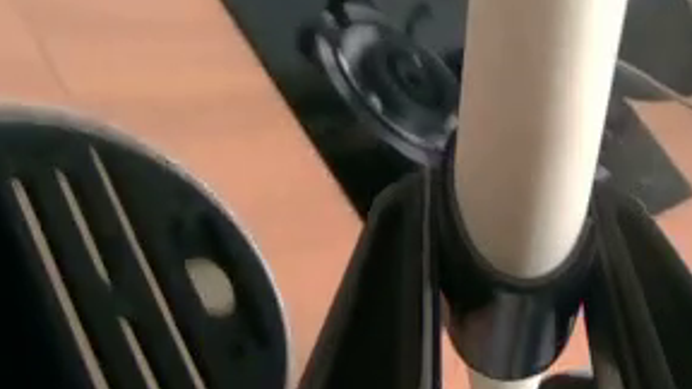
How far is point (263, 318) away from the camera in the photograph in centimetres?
27.0

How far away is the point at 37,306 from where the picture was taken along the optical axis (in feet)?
0.755

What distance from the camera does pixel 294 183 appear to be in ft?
2.142

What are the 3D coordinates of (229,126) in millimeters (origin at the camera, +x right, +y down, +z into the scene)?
(-89, -53, 644)

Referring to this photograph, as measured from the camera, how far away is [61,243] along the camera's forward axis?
0.796 feet

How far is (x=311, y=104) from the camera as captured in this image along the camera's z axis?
721 millimetres

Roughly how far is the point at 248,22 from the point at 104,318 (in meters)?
0.523

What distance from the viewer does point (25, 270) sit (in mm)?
233

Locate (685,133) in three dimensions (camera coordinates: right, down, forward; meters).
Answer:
(0.548, -0.099, 1.212)

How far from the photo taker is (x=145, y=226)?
0.264 m

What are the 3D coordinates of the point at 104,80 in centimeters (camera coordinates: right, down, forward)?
(-17.3, -8.2, 60.7)

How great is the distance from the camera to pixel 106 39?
0.636 m

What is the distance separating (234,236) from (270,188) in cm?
34.9

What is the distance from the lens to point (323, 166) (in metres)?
0.674
